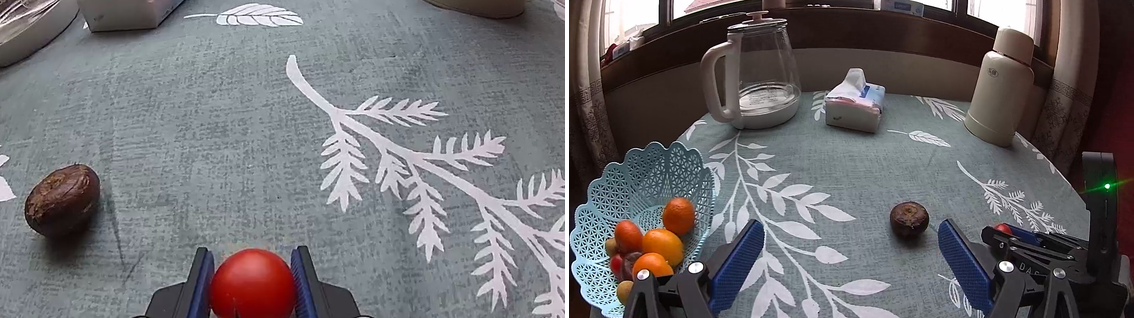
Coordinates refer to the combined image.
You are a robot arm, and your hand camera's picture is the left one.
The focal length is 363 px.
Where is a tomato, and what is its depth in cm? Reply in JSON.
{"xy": [252, 290], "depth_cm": 10.1}
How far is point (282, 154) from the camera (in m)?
0.168
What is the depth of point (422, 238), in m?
0.128
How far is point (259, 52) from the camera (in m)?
0.223
